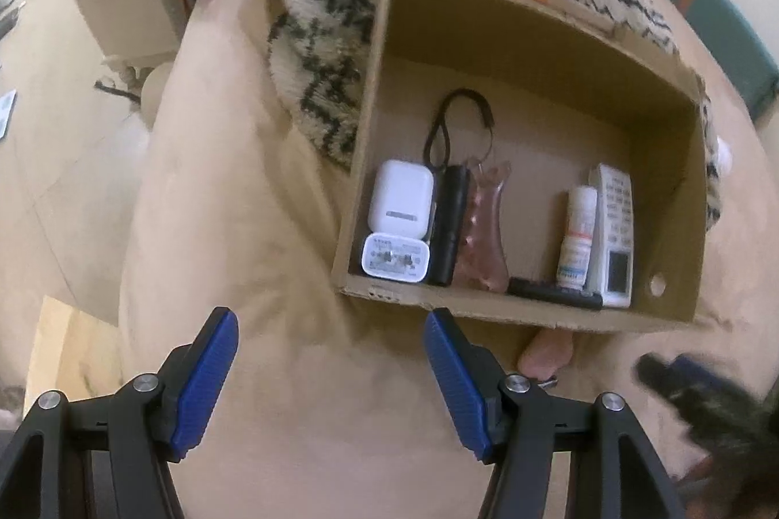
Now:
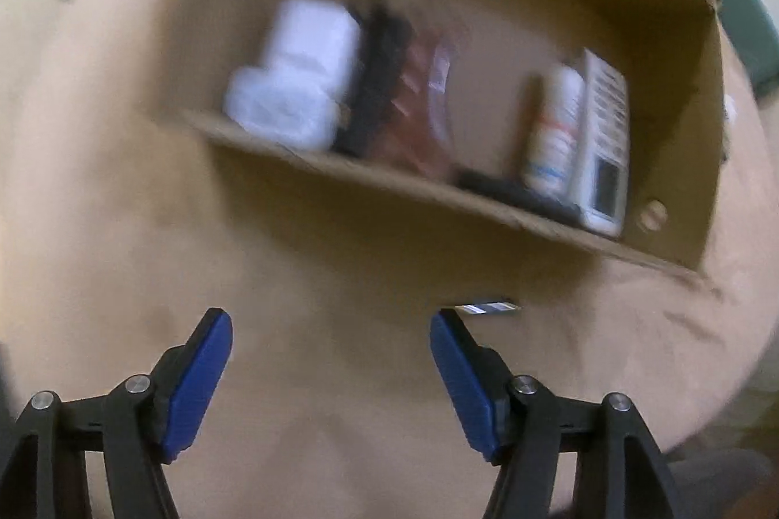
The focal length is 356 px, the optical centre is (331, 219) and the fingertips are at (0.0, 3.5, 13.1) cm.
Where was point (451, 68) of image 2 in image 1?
[499, 199]
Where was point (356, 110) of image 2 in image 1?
[440, 248]
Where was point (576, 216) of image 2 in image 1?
[596, 302]
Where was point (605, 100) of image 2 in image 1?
[615, 203]
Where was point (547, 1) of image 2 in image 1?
[568, 125]
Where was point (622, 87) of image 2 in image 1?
[628, 186]
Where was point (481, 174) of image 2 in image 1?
[526, 281]
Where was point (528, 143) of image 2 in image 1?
[559, 252]
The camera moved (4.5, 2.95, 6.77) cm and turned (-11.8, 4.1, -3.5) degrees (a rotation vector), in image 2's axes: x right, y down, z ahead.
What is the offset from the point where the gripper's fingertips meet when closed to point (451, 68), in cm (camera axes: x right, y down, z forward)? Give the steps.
In image 1: (499, 199)
Lens distortion: too large to triangulate
Depth ≈ 18.2 cm
Right of the camera ≈ 6.8 cm
Down from the camera ≈ -8.6 cm
From the fingertips = (right, down, depth) - fingertips = (6.8, -8.6, 18.2) - (0.0, 3.5, 13.1) = (6.8, -12.1, 5.1) cm
Between the fingers? no
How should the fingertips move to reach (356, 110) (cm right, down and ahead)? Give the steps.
In image 1: (440, 248)
Lens distortion: too large to triangulate
Depth ≈ 16.9 cm
Right of the camera ≈ 1.2 cm
Down from the camera ≈ -5.4 cm
From the fingertips = (right, down, depth) - fingertips = (1.2, -5.4, 16.9) - (0.0, 3.5, 13.1) = (1.2, -8.9, 3.8) cm
Between the fingers? no
